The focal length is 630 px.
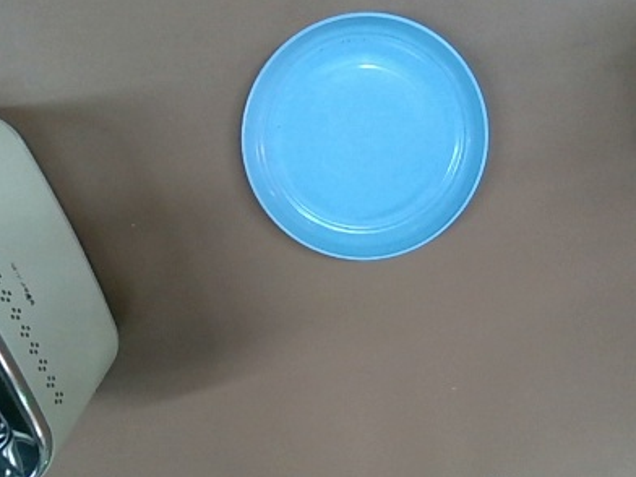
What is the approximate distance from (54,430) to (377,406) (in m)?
0.301

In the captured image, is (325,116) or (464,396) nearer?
(325,116)

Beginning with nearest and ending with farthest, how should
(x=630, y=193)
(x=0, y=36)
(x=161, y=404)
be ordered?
(x=0, y=36)
(x=630, y=193)
(x=161, y=404)

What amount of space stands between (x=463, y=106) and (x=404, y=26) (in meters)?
0.079

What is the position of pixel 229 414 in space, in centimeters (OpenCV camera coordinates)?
(-8.5, 17.1, 60.7)

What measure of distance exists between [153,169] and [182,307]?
0.416 feet

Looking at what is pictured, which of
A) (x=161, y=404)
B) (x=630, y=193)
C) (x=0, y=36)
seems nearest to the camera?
(x=0, y=36)

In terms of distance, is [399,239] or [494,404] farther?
[494,404]

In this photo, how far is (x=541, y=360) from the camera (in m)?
0.595

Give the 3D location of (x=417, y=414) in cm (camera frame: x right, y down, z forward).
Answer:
(9.8, 17.4, 61.1)

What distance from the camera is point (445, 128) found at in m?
0.517

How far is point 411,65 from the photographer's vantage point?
50.2cm

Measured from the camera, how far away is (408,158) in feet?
1.725

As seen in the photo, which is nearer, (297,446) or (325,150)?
(325,150)

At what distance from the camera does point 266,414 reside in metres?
0.608

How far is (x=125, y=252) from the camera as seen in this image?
0.555 metres

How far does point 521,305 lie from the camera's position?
0.577 meters

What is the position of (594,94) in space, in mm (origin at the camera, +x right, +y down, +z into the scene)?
(232, -120, 521)

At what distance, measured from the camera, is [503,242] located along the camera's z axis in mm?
558

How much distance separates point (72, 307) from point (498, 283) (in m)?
0.364

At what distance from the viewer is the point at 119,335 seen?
57.9 cm

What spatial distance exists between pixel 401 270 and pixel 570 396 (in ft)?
0.725

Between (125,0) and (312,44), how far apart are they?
14.7 centimetres
